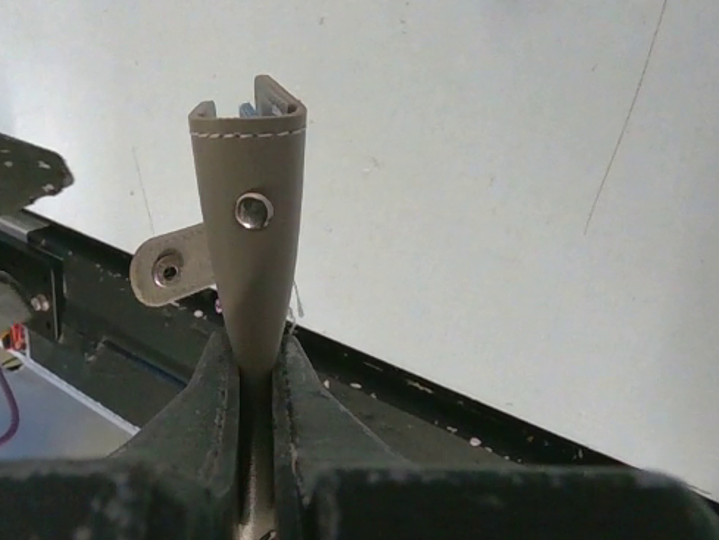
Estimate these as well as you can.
(1) How far do you reckon the surface at [263, 66] is from the snap tab loose at [172, 267] in centimeters? No need to be exact. Leave out the unit.
Solution: 19
(2) How far do you reckon the surface at [69, 78] is from the surface at [230, 86] in centimeters? No need to be exact. Leave out the unit.
Solution: 13
(3) How far do you reckon the surface at [209, 122] is from the surface at [584, 244] in centimeters? No need to be exact. Leave out the unit.
Solution: 20
(4) How far do you reckon the surface at [68, 530] is from the surface at [474, 358] in centimeters? No need to be exact. Leave out the unit.
Solution: 29
